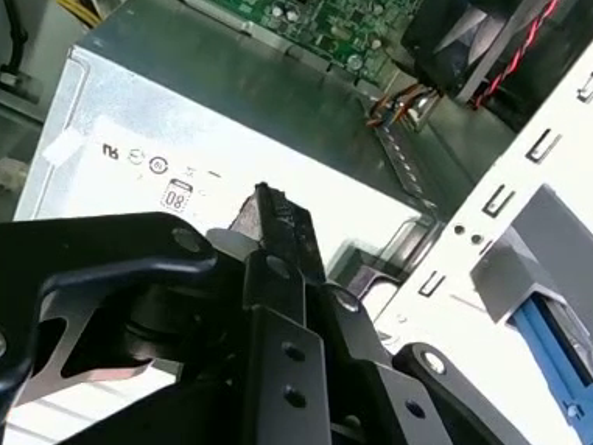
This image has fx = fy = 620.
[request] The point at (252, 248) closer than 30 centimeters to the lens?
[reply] yes
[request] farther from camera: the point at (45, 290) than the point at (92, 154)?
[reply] no
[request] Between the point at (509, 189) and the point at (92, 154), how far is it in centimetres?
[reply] 14.0 centimeters
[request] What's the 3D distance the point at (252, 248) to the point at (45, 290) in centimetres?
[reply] 5.4 centimeters
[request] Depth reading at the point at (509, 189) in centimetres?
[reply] 21.1 centimeters
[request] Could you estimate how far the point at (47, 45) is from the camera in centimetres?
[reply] 33.6 centimeters
